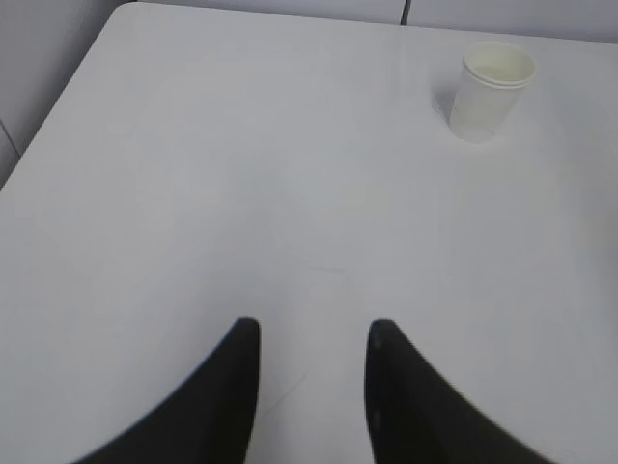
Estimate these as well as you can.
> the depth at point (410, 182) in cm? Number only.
48.7
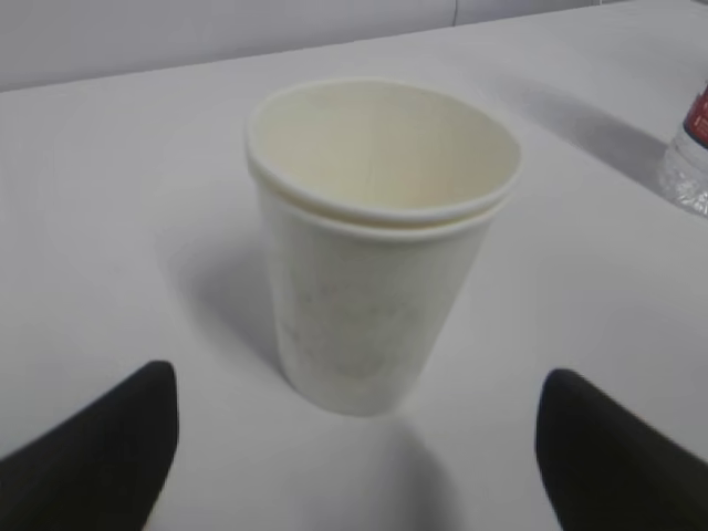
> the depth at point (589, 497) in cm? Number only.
9.8
